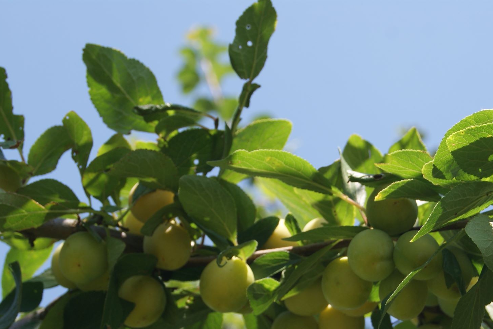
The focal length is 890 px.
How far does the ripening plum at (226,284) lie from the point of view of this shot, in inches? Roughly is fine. Looks like 14in.
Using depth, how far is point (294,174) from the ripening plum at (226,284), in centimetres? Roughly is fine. I get 5cm.
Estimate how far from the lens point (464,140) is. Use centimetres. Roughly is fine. Somewhere near 29cm.
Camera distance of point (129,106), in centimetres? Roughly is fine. Maybe 40cm.
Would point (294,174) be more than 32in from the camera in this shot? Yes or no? no
